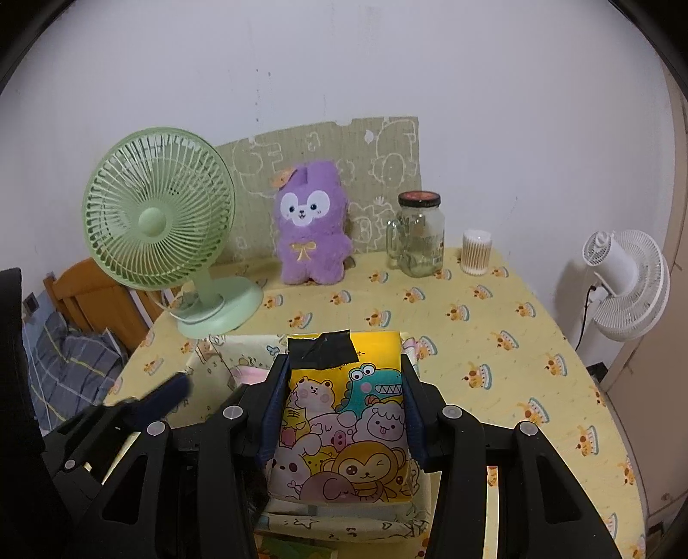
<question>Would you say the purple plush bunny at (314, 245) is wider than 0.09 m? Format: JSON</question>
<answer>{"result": true}</answer>
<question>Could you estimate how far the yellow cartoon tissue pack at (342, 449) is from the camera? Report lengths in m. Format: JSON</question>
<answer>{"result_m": 0.082}</answer>
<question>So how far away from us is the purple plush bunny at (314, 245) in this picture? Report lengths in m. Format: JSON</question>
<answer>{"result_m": 0.439}</answer>
